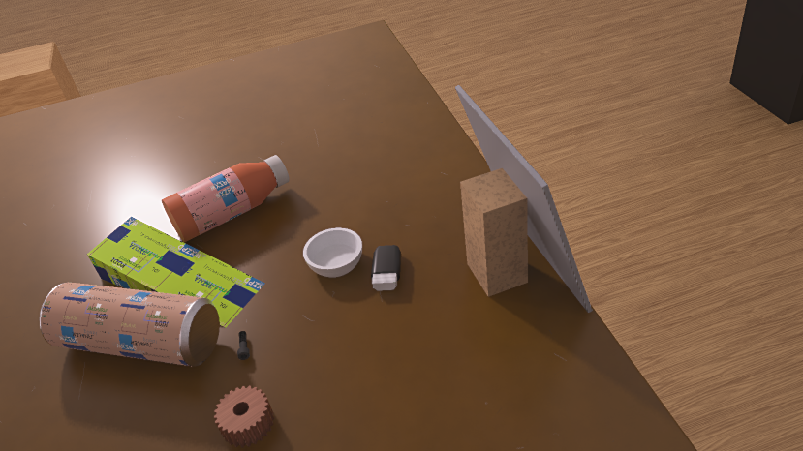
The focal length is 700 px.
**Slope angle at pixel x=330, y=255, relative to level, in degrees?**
0

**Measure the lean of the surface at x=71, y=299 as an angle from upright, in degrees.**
81

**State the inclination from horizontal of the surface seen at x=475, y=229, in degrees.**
90

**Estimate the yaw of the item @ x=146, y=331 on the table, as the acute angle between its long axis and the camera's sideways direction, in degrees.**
14

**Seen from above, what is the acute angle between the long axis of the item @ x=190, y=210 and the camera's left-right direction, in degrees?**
35

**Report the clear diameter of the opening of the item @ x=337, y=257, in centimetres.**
5

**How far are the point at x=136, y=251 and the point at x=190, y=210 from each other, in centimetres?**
6

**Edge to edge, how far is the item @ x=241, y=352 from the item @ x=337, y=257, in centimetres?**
8

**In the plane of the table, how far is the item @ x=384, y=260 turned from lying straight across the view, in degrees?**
87

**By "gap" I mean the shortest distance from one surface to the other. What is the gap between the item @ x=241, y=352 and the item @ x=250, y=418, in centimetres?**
4

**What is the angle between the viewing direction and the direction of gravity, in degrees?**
49

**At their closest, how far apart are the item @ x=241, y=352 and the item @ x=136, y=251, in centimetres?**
2

